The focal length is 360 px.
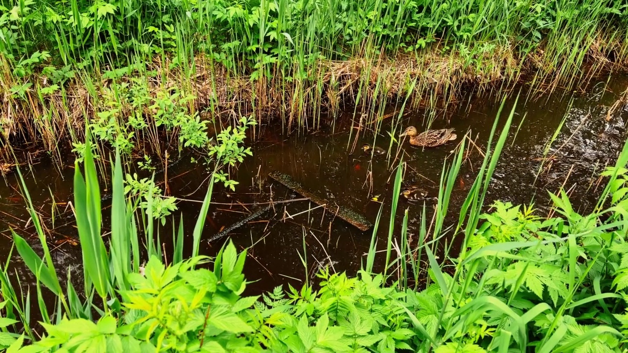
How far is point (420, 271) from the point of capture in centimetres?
249

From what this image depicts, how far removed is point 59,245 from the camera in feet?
8.16

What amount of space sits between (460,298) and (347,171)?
2.40 metres

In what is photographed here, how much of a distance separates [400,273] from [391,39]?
315 cm

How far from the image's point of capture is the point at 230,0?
3695 mm

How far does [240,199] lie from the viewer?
9.93ft

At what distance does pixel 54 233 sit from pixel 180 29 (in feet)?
6.34

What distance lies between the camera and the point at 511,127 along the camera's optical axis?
13.8ft

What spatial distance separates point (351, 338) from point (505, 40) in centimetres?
475

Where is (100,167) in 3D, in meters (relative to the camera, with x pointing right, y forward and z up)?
(-1.70, 2.87, 0.07)

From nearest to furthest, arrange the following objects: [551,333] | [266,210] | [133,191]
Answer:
[551,333], [133,191], [266,210]

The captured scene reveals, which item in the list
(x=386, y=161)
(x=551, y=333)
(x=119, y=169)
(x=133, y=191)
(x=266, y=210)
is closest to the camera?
(x=119, y=169)

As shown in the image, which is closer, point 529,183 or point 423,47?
point 529,183

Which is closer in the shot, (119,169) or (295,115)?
(119,169)

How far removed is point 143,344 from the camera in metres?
0.87

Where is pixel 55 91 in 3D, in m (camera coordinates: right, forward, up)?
(-2.42, 3.36, 0.79)

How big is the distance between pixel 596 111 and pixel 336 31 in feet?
11.2

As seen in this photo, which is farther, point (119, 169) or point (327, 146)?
point (327, 146)

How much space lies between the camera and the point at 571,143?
3.80m

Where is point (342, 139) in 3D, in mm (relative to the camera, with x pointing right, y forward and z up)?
(309, 3867, 398)

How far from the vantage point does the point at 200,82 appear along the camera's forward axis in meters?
3.87

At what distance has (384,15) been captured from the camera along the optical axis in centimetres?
430

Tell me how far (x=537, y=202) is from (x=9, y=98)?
15.1ft
